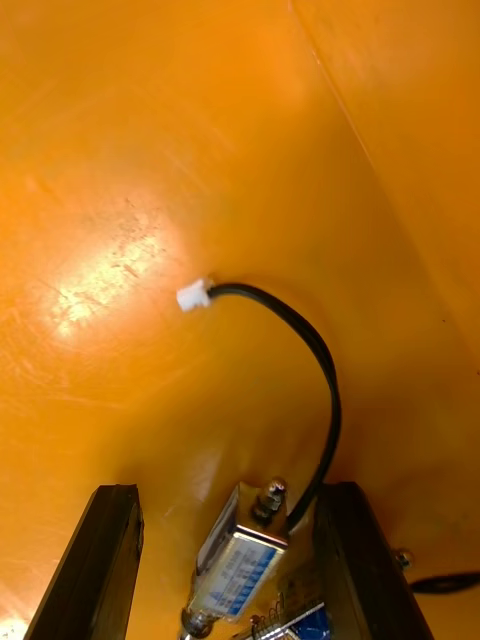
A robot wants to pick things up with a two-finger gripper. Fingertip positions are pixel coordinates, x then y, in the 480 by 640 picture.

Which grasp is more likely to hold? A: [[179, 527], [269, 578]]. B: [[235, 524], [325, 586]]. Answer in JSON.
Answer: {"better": "A", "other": "finger_hits_object"}

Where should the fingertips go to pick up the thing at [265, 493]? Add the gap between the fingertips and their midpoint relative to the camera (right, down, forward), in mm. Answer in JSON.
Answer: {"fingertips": [[184, 485], [305, 561]], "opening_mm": 40, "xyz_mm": [4, 56, 103]}

